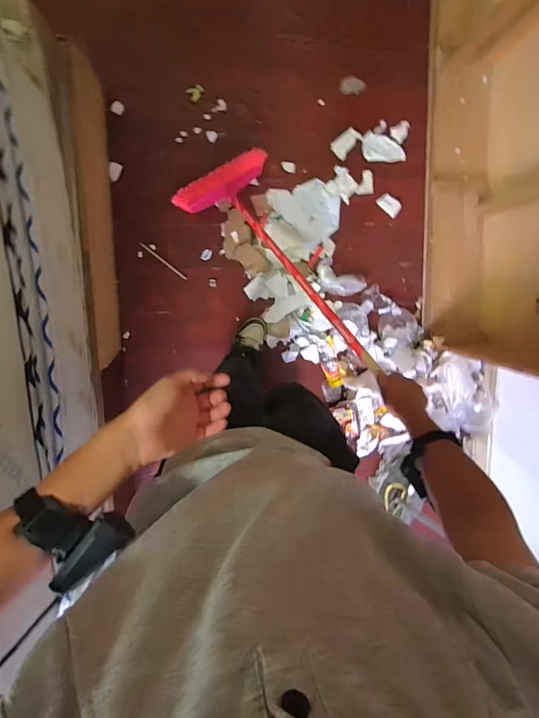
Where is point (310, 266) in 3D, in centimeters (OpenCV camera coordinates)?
(14.7, -33.7, 129.9)

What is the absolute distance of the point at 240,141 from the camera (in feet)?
3.988

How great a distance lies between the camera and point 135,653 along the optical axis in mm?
207

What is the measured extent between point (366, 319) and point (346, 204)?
42.0 centimetres

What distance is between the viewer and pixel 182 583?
0.247 m

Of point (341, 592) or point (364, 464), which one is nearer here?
point (341, 592)

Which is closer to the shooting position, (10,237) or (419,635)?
(419,635)

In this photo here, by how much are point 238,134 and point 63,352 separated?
92.1 cm

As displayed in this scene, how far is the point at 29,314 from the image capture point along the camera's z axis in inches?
26.44

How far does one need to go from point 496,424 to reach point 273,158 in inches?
50.23

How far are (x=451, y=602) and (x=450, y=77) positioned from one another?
147.9 cm

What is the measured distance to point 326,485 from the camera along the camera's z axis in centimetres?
37.7

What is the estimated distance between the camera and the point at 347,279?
1.291 m

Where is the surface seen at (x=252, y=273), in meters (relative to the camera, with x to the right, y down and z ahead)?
(-0.058, -0.305, 1.290)

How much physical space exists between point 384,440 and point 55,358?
45.67 inches

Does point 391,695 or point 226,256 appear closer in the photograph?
point 391,695

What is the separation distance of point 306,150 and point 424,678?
1.354 metres

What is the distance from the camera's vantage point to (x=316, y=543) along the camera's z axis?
30.2 cm

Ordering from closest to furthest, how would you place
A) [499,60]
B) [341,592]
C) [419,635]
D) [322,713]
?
[322,713] → [419,635] → [341,592] → [499,60]

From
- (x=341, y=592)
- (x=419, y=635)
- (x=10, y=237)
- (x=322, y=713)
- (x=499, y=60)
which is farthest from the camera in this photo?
(x=499, y=60)

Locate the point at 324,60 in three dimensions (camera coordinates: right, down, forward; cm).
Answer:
(18.6, -100.1, 118.5)

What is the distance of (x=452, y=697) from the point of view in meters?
0.178

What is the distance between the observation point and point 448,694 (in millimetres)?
179
